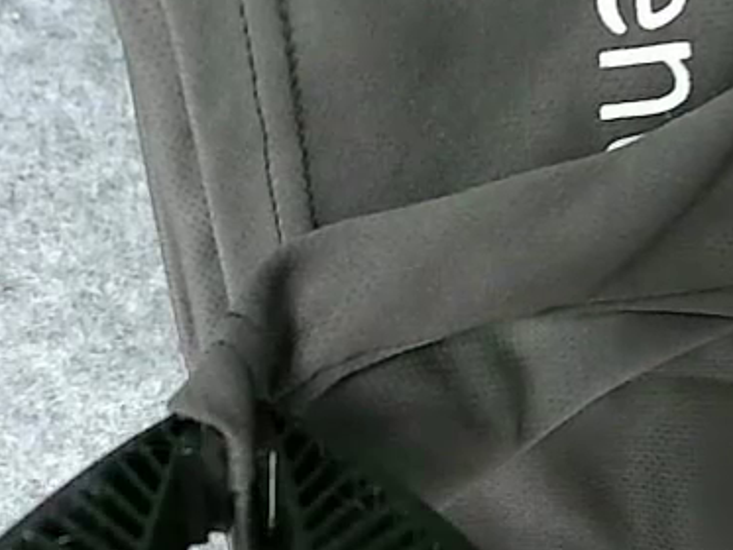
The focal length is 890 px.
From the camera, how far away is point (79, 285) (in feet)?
0.514

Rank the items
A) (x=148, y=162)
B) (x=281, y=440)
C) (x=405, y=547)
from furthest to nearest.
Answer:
1. (x=148, y=162)
2. (x=281, y=440)
3. (x=405, y=547)

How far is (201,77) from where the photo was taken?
0.135 metres

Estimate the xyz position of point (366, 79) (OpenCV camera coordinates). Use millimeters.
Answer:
(0, -30, 139)

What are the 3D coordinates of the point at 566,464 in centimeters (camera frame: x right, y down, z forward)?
(3.6, 3.4, 16.6)

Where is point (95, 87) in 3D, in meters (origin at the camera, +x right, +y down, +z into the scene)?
(-0.045, -0.031, 0.145)

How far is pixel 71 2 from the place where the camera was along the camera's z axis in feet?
0.460

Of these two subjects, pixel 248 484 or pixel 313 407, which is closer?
pixel 248 484

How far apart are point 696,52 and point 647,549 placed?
0.089 m

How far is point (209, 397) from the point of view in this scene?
123 mm

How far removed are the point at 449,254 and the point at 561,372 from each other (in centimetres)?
3.2

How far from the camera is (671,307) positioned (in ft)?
0.493

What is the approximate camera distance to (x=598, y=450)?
0.544 ft

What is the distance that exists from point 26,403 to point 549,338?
0.096 meters

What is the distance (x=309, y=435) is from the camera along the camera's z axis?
0.120m

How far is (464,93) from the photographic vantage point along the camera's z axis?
0.467ft

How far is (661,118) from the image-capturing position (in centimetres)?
14.6

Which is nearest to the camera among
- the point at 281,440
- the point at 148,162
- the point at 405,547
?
the point at 405,547

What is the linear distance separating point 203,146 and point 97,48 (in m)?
0.025

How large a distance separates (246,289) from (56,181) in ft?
0.130

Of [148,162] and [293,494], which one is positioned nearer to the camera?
[293,494]

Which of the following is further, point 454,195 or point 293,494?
point 454,195

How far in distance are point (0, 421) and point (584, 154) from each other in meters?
0.116
